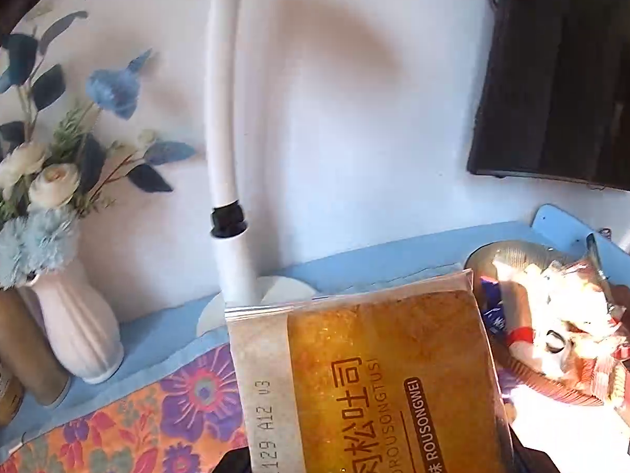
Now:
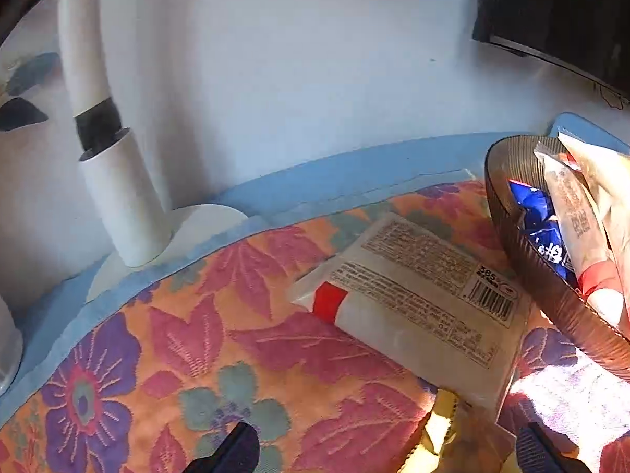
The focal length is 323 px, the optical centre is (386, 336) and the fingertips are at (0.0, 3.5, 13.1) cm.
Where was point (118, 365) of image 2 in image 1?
[237, 371]
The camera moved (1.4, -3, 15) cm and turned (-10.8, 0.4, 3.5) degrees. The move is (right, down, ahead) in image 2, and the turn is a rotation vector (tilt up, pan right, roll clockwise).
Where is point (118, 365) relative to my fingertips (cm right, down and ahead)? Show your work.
In image 1: (237, 371)
Lens distortion: too large to triangulate
Estimated depth ≈ 14.5 cm
Right of the camera ≈ -16.2 cm
Down from the camera ≈ 1.7 cm
From the fingertips = (right, down, depth) - fingertips = (-16.2, 1.7, 14.5) - (0.0, 3.5, 13.1) = (-16.2, -1.8, 1.4) cm
If I closed now, would that point be between the fingertips? no
